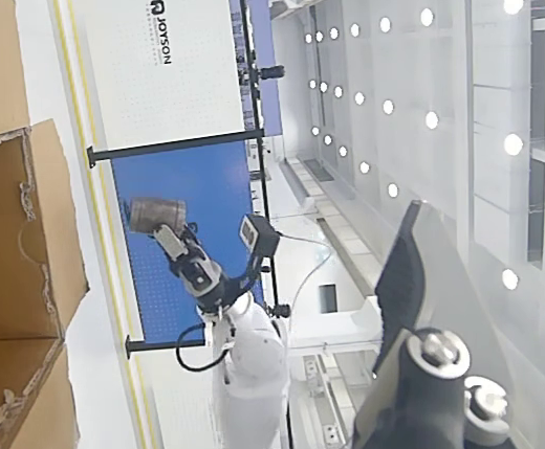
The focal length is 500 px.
Distance of the spot at <529, 334> from the lens? Answer in feet. -> 18.7 feet.
Distance of the spot at <118, 321> from the lens? Answer in feet. -> 11.5 feet.
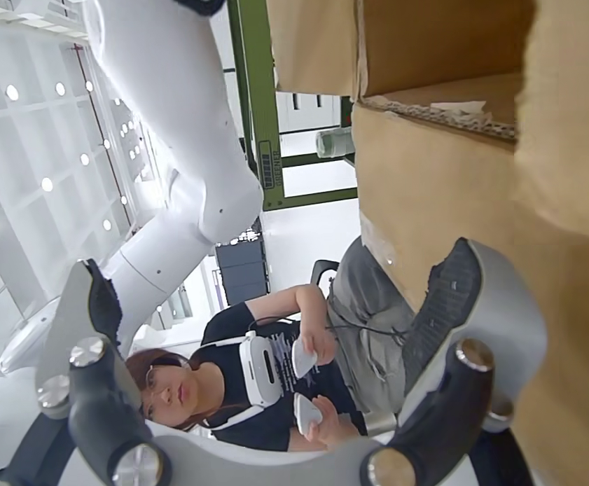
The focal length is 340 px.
Distance of the spot at <46, 241> from the lens? Answer in feet. -> 15.5 feet.
Distance of the spot at <43, 158> from the lens? Answer in feet. -> 15.8 feet.
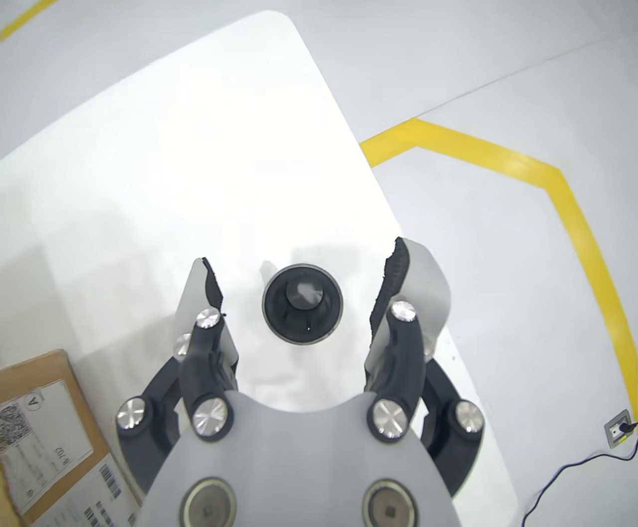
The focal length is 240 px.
Distance of the spot at <349, 118> from the lens? Answer in feet. -> 2.8 feet.
Distance of the spot at <291, 96> from the lens? Answer in feet. -> 0.7 feet.
